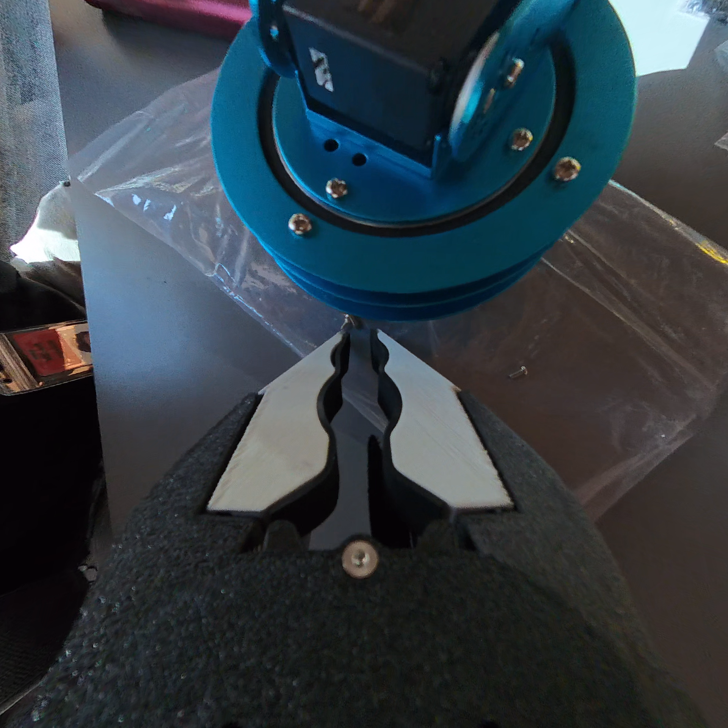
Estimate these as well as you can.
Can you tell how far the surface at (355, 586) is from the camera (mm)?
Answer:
50 mm from the camera.
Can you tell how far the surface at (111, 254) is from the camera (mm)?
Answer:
183 mm from the camera.
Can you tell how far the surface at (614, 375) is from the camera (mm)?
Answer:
140 mm from the camera.
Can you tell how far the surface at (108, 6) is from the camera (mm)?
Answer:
201 mm from the camera.
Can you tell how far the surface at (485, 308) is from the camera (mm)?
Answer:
151 mm from the camera.
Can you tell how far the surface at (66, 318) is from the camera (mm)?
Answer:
269 mm from the camera.
